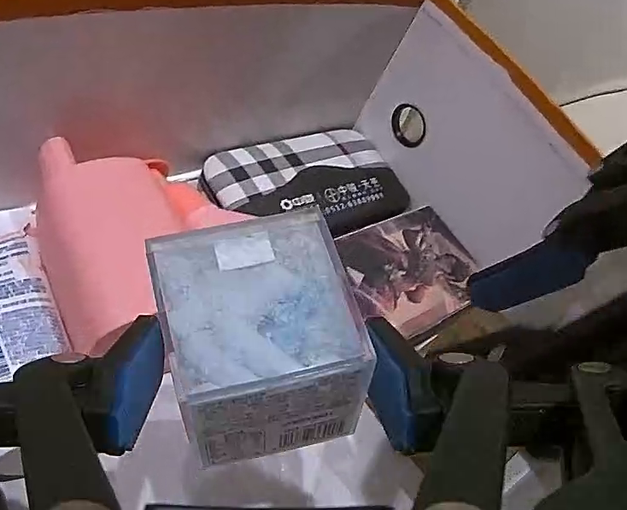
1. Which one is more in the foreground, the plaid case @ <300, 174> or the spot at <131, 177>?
The spot at <131, 177> sits closer.
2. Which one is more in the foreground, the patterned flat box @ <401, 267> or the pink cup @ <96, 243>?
The pink cup sits closer.
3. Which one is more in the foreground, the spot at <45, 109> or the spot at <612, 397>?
The spot at <612, 397> sits closer.
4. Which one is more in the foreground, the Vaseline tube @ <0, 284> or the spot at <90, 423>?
The spot at <90, 423> sits closer.
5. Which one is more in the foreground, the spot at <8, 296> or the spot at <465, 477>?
The spot at <465, 477> sits closer.
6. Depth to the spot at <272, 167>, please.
Estimated at 29.8 cm.
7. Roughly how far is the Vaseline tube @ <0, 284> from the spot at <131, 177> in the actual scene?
6.3 cm or so.
